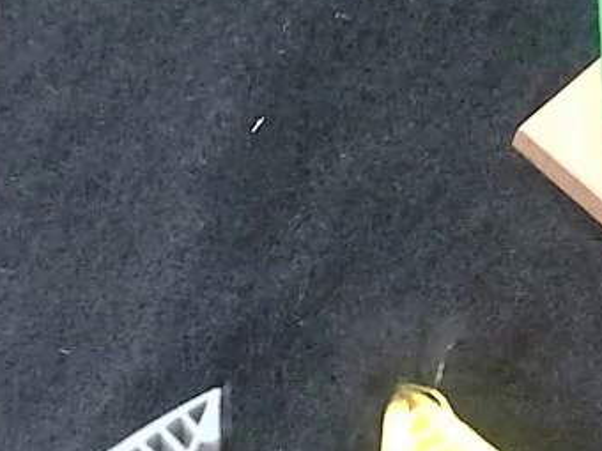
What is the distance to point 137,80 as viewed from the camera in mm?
173

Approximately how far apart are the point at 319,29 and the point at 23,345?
8.9 centimetres

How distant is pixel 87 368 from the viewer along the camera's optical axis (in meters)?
0.154

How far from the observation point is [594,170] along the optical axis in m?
0.151

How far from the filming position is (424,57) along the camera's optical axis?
6.66 inches

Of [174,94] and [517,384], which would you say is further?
[174,94]

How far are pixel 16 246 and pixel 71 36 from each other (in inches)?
1.91

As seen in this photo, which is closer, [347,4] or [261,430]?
[261,430]

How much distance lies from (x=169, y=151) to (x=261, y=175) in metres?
0.020

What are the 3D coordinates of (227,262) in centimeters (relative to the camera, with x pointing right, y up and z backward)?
(-1.5, -0.7, -15.9)

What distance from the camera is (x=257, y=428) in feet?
0.485

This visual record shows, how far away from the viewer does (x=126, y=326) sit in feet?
0.512

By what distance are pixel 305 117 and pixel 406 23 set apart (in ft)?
0.095

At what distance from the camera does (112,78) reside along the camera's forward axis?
17.4 centimetres

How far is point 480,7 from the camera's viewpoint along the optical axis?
0.172 m

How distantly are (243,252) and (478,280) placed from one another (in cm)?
4.6

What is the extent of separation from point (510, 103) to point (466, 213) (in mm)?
25

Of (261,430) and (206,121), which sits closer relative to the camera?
(261,430)

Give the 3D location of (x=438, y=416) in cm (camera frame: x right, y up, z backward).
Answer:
(2.1, -3.0, -12.5)

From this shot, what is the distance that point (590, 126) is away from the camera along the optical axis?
153 mm

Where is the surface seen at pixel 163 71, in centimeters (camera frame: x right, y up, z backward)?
(-2.9, 3.3, -17.3)
